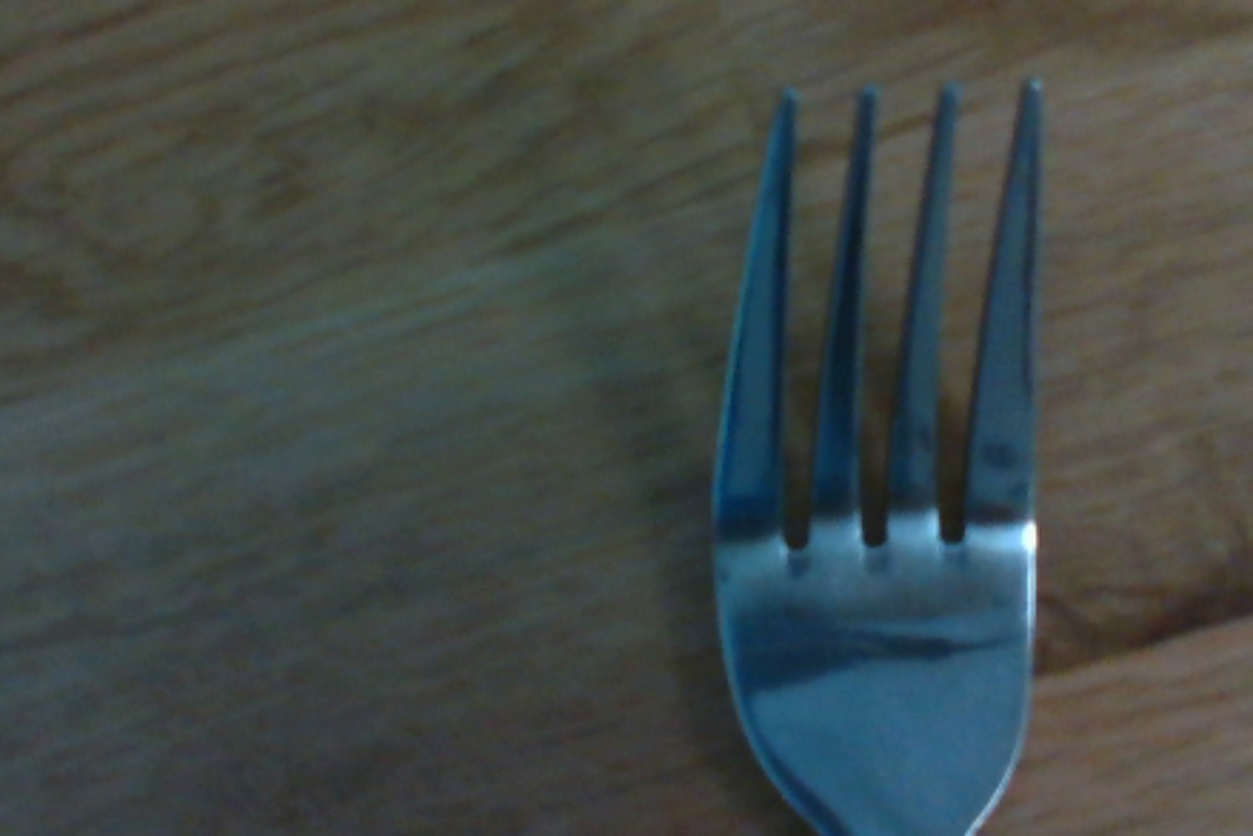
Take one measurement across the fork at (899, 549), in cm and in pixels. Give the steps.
Physical size ≈ 2.6 cm
Opposite edges: (713, 547), (1033, 551)
Size in the image = sqrt((1033 - 713)^2 + (551 - 547)^2) = 320 px
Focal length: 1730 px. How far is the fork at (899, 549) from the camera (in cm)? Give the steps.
Depth = focal length * physical size / size in the image = 1730 * 2.6 / 320 = 14.1 cm
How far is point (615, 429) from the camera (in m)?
0.151
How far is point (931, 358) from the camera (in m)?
0.147
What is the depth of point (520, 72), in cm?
15.5
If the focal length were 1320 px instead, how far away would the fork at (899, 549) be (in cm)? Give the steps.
Depth = focal length * physical size / size in the image = 1320 * 2.6 / 320 = 10.7 cm
